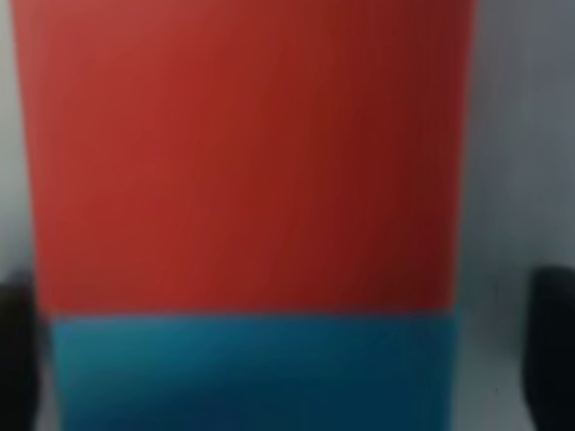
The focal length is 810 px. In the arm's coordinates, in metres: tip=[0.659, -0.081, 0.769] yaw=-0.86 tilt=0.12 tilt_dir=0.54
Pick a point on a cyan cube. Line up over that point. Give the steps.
Cyan cube: at (248, 371)
Spot straight below the gripper: (261, 314)
Offset right in the picture ≈ -0.003 m
Offset up in the picture ≈ 0.008 m, after correcting for the viewing angle (in raw pixels, the point is below the landing spot)
Picture right, in the arm's axes = (cos(yaw), sin(yaw)) = (cos(-0.86), sin(-0.86)) = (0.652, -0.758)
Picture up, in the arm's axes = (-sin(yaw), cos(yaw)) = (0.758, 0.652)
Move = offset right × picture right + offset up × picture up = -0.003 × (0.652, -0.758) + 0.008 × (0.758, 0.652) = (0.004, 0.007) m
Target = tip + move = (0.659, -0.081) + (0.004, 0.007) = (0.663, -0.074) m
Length of the move = √(0.004² + 0.007²) = 0.008 m
Lined up before the move (within 0.02 m)? 0.008 < 0.02, so yes
